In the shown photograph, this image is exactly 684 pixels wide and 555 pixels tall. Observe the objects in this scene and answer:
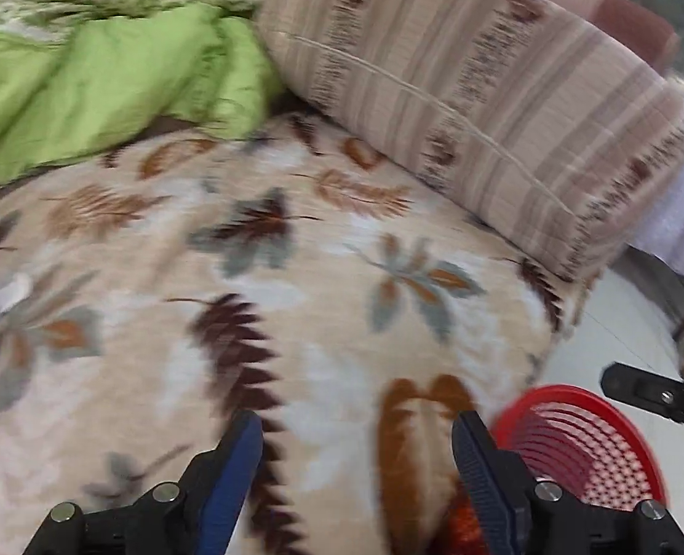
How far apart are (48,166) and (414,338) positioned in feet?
1.955

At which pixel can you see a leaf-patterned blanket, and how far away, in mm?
[296, 303], 322 mm

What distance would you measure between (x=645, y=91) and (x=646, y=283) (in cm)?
188.0

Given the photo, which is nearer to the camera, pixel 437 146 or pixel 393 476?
pixel 393 476

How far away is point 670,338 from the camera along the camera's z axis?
123.8 cm

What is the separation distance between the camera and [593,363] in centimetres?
100.0

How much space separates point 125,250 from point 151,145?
1.019ft

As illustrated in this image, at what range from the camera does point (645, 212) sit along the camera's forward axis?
35.6 cm

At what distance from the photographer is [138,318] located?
0.275m

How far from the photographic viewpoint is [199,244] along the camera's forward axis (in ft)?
1.196

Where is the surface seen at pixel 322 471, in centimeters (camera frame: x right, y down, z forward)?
(-1.3, 11.8, 21.0)

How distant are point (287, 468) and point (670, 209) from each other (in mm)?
1932

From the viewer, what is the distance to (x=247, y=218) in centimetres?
41.7

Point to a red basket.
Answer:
[587, 450]

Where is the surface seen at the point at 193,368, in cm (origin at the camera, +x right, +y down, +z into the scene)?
(-10.6, 6.2, 24.9)

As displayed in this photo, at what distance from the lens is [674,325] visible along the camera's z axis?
1.351 metres

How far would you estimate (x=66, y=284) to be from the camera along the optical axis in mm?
284

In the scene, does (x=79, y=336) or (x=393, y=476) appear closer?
(x=393, y=476)

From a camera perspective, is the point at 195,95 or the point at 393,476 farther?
the point at 195,95
